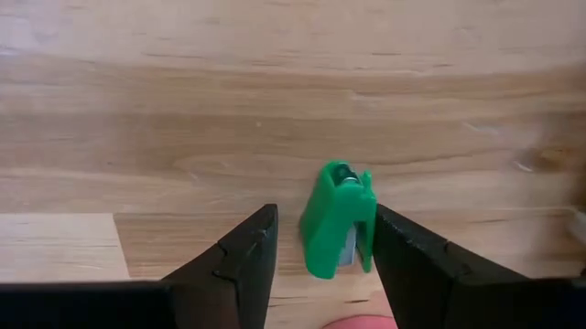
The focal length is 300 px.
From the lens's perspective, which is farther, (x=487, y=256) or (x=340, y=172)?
(x=487, y=256)

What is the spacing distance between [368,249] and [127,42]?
102mm

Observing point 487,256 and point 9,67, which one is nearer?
point 9,67

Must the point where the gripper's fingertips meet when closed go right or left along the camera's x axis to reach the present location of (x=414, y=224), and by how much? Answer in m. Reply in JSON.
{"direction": "right", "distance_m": 0.024}

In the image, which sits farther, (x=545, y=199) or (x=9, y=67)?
(x=545, y=199)

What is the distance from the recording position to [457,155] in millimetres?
115

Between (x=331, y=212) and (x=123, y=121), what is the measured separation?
0.075m

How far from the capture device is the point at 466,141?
0.112m

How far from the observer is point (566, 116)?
0.111 metres

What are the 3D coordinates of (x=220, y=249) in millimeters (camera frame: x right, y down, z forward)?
(-18, 20, 71)

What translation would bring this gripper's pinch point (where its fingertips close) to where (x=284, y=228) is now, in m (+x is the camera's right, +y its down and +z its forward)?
(-0.016, 0.007, 0.013)

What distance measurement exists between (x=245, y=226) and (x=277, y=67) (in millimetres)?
50

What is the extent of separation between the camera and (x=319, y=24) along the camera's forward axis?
0.292 ft

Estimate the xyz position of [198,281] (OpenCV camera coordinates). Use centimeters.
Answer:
(-1.9, 2.2, 5.6)

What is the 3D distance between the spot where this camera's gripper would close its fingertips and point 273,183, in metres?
0.023

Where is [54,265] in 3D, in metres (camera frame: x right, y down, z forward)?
(-0.099, 0.041, 0.120)

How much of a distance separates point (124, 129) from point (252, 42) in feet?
0.169

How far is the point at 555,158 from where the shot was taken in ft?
0.393

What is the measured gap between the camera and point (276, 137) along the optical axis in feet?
0.342

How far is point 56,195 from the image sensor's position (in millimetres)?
106

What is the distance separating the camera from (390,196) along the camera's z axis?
0.395 feet

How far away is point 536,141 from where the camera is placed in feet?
0.377

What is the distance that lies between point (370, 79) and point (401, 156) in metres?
0.033

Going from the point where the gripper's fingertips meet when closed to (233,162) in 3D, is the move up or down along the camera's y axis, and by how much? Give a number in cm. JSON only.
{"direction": "up", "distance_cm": 2.0}

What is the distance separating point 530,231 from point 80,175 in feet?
0.626
